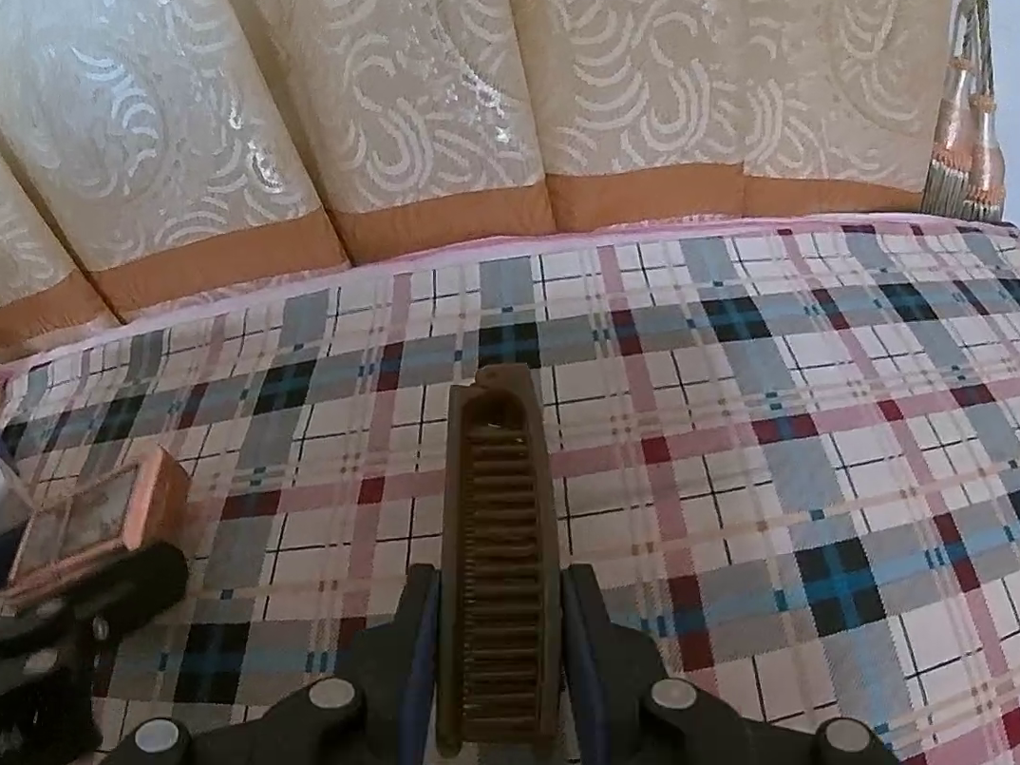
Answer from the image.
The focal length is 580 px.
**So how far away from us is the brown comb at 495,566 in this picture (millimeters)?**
121 mm

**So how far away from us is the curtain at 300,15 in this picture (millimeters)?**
173 mm

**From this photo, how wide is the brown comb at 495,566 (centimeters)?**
2.5 cm

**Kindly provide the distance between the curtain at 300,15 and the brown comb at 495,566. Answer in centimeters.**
20.9 cm

